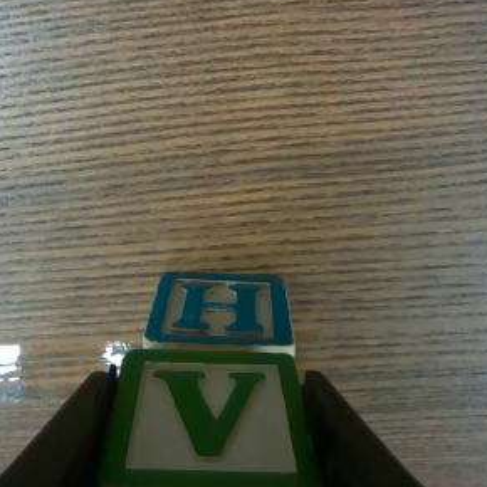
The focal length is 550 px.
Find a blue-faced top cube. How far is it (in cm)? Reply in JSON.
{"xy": [219, 309], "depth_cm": 11.1}
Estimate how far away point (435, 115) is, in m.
0.12
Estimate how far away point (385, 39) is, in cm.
11.5
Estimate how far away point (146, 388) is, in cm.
8.4
